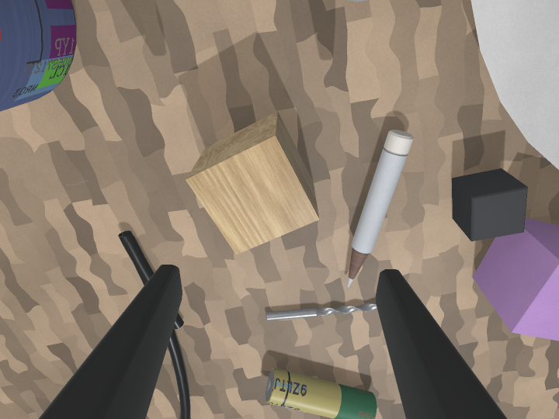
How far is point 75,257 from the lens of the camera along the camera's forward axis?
20.6 centimetres

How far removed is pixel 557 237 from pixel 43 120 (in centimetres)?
24.6

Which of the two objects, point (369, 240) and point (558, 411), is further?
point (558, 411)

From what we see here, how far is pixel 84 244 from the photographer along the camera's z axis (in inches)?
7.96

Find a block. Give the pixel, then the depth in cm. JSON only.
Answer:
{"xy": [255, 185], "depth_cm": 14.2}

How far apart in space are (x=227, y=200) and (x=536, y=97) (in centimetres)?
13.0

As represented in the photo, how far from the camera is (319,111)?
16.6cm

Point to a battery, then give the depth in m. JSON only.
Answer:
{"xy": [319, 396], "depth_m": 0.232}

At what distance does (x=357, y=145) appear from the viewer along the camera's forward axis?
0.174 metres

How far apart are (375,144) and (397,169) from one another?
1.6 cm

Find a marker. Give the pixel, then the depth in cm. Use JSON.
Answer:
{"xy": [379, 198], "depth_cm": 17.4}

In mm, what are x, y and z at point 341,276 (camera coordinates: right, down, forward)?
(35, 38, 209)

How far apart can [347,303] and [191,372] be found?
11.7 centimetres

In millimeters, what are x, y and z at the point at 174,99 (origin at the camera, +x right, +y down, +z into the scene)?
(-47, -49, 165)

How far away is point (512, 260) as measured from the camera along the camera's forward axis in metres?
0.180

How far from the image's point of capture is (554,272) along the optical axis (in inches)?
6.10

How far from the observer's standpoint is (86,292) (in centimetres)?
21.8

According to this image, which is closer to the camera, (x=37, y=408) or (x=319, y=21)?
(x=319, y=21)

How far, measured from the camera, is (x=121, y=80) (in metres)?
0.162
